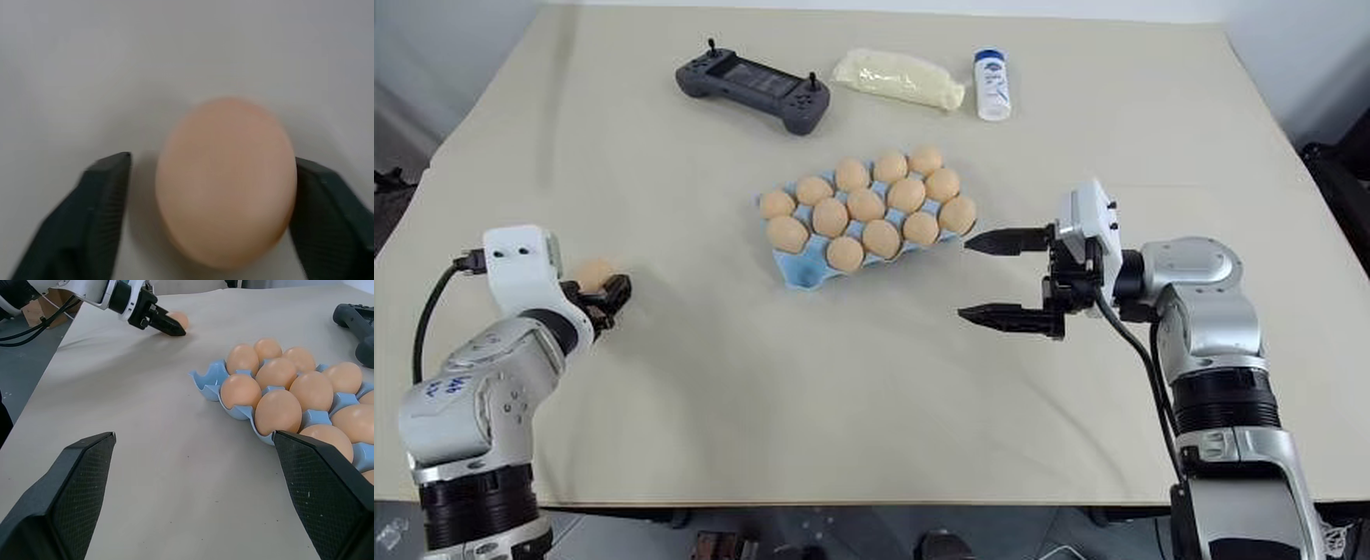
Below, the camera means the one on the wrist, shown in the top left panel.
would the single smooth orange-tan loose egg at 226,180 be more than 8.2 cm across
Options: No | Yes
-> No
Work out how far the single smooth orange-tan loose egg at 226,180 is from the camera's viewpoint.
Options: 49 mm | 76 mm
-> 76 mm
